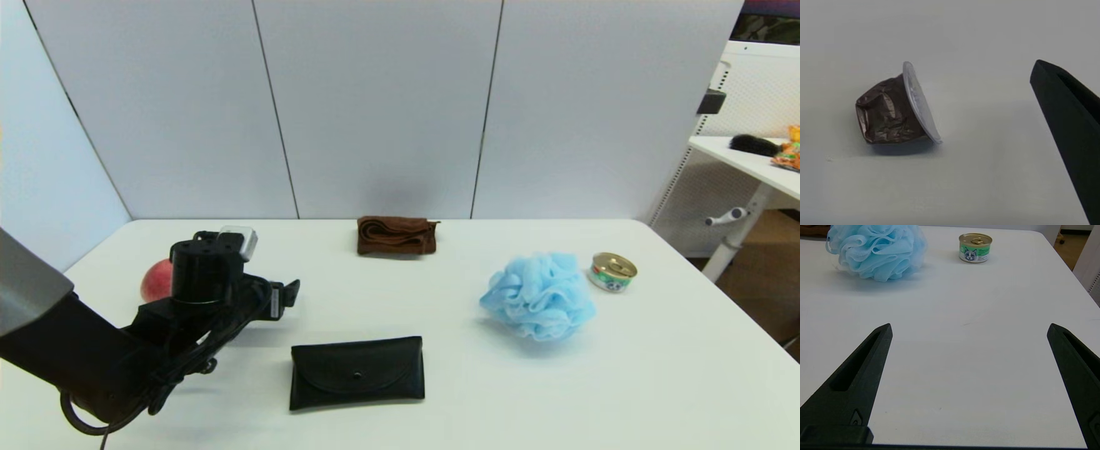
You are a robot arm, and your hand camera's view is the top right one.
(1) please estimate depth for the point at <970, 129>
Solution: About 15.7 cm.
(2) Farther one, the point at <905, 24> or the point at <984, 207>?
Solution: The point at <905, 24>.
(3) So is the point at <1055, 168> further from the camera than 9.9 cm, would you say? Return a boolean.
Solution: True
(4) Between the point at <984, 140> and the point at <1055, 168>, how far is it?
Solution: About 3.1 cm.
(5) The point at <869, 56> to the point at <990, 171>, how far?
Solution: About 7.6 cm.
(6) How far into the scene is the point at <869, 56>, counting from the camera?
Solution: About 16.1 cm.
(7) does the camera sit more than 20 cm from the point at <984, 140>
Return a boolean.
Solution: False
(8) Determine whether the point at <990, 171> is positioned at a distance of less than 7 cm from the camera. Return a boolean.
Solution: False
